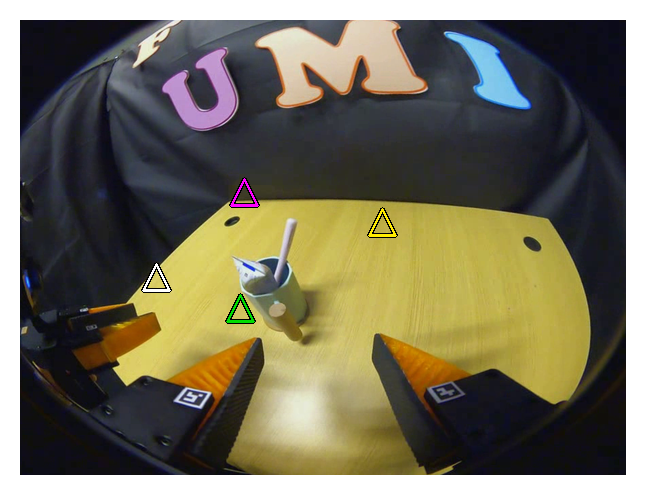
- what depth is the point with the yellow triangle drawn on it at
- about 53.8 cm
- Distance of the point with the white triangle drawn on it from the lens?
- about 53.5 cm
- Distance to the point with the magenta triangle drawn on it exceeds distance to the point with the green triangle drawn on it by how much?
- about 26.2 cm
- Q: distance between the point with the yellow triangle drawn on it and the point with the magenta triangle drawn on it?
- about 45.8 cm
